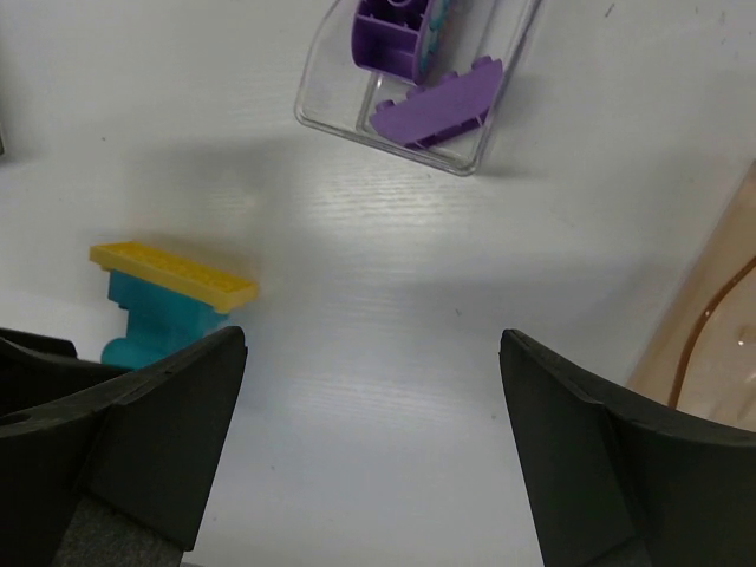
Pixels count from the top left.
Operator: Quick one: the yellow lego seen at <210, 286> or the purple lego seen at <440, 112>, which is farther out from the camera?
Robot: yellow lego
